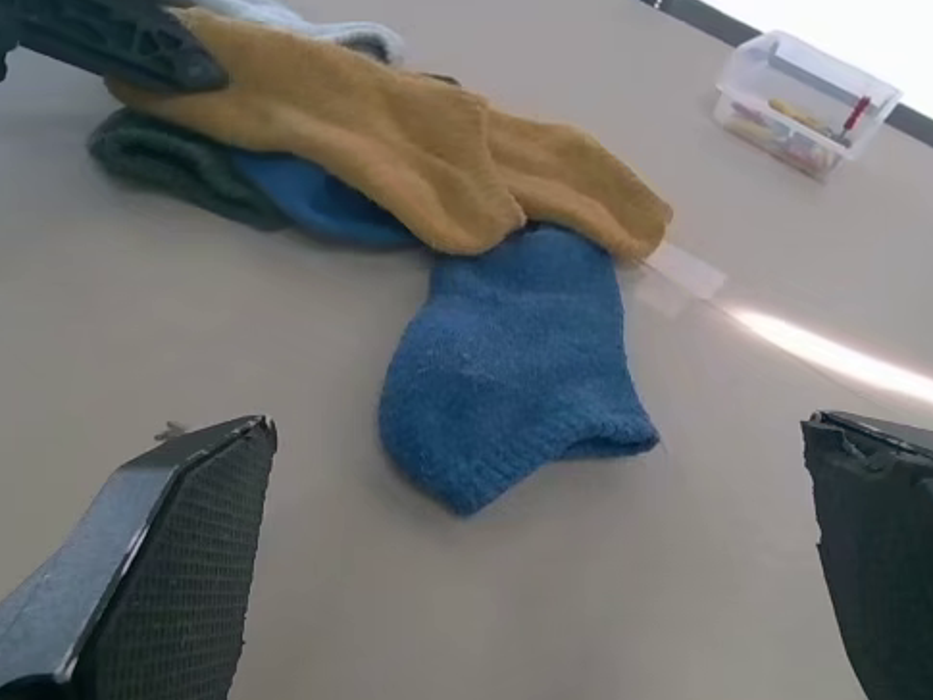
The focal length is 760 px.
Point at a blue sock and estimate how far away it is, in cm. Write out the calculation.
Location: (308, 195)
Opposite edges: (239, 150), (388, 247)
Size in pixels = sqrt((388 - 239)^2 + (247 - 150)^2) = 178 px
True size ≈ 6.7 cm
Depth = focal length * true size / size in pixels = 760 * 6.7 / 178 = 28.6 cm
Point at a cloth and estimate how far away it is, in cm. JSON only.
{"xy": [508, 379], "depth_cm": 24.1}
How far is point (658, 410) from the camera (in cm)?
27.4
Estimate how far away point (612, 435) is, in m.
0.237
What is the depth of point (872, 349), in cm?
34.8
